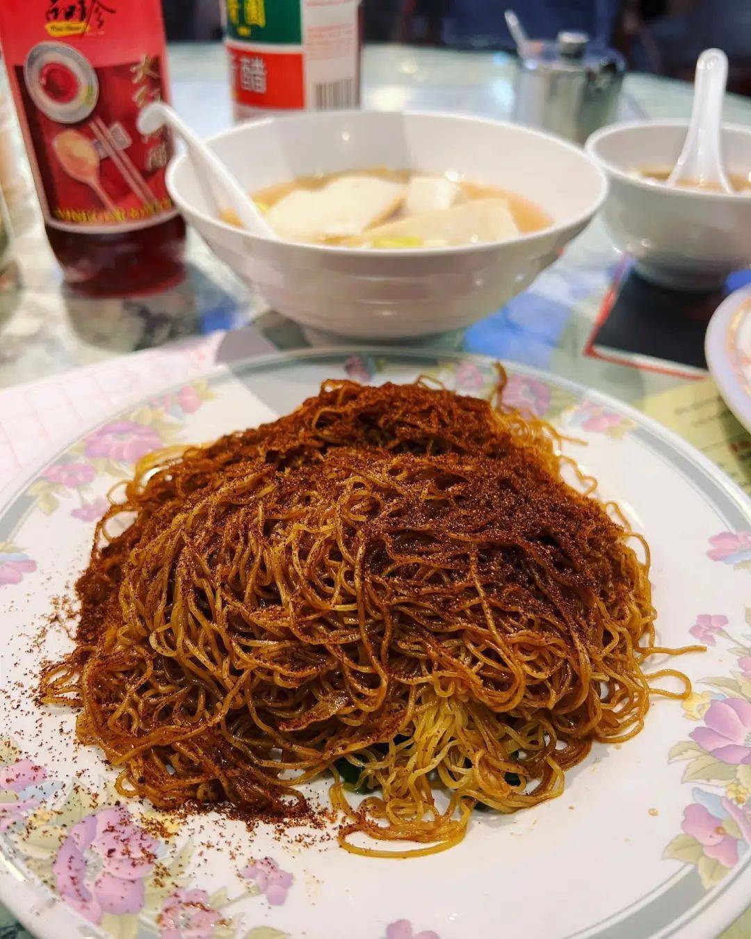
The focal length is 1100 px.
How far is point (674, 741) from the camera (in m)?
0.34
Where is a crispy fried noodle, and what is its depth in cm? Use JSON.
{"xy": [361, 616], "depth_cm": 35.5}
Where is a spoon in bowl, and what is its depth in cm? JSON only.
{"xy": [705, 129], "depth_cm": 54.8}
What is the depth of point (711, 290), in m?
0.54
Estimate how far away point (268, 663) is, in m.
0.35
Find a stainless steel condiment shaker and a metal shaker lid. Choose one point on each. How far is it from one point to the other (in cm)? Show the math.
Stainless steel condiment shaker: at (568, 85), depth ≈ 63.6 cm
Metal shaker lid: at (571, 55), depth ≈ 63.5 cm
Gap in the image plane ≈ 1.7 cm
Depth gap = 63.6 - 63.5 = 0.1 cm
Distance = sqrt(gap in the image plane^2 + depth gap^2) = sqrt(1.7^2 + 0.1^2) = 1.7 cm
